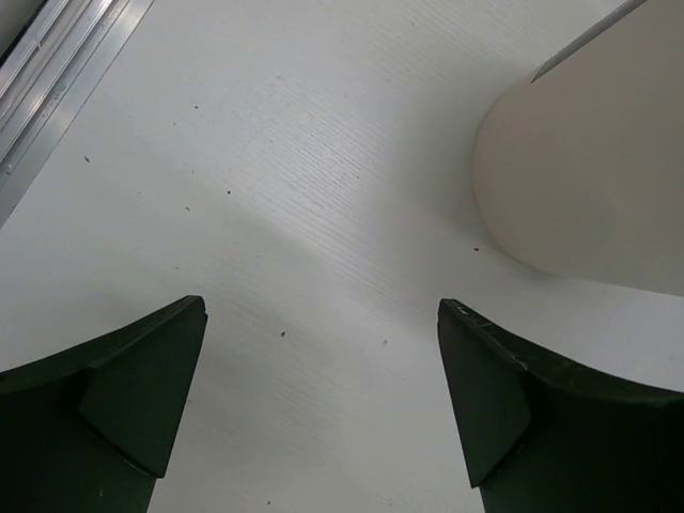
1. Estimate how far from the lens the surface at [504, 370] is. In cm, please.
9.0cm.
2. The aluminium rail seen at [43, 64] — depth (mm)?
287mm.
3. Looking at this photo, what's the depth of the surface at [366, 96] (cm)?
30.0cm.
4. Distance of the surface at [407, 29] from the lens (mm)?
304mm.
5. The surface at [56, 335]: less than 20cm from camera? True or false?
False.
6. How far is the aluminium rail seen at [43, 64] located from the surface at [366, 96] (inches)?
8.9in.
